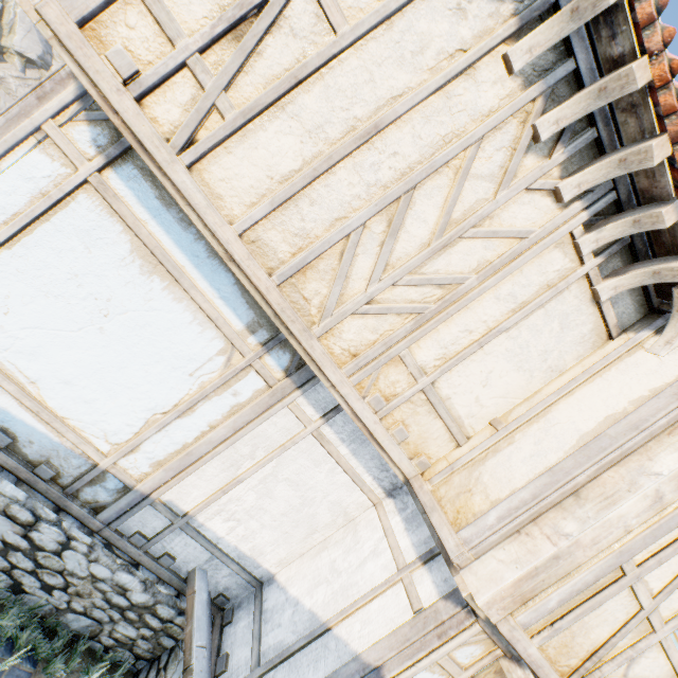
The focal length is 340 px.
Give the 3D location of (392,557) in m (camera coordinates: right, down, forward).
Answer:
(0.55, 2.25, 3.49)

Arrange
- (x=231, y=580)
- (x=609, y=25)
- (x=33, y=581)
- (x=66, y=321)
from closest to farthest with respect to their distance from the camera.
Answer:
(x=609, y=25) < (x=66, y=321) < (x=33, y=581) < (x=231, y=580)

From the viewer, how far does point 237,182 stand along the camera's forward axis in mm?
2359

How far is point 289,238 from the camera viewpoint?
2527 millimetres

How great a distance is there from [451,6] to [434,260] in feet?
5.45

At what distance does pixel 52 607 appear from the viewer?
3537mm

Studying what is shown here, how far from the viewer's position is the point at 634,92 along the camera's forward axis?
234 centimetres

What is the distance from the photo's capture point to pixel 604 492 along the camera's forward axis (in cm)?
241

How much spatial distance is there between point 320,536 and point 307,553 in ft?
0.88

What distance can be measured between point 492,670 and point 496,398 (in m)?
2.27

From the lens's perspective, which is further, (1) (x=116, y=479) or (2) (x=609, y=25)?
(1) (x=116, y=479)

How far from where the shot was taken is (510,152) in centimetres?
262

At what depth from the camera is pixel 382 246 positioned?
8.66ft

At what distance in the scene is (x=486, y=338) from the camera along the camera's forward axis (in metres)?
3.03

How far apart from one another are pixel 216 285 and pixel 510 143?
2.68 meters

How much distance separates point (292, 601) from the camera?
3.77m

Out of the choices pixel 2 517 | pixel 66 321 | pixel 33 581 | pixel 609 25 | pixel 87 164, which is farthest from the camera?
pixel 33 581

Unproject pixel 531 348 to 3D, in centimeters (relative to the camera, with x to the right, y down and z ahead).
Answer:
(181, 8, 319)

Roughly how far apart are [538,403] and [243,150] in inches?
128

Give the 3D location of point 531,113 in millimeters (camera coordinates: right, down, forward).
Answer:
(1443, -1690, 2545)

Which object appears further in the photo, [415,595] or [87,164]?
[415,595]

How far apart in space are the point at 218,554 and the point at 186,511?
2.29ft

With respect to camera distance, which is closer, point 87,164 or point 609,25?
point 609,25
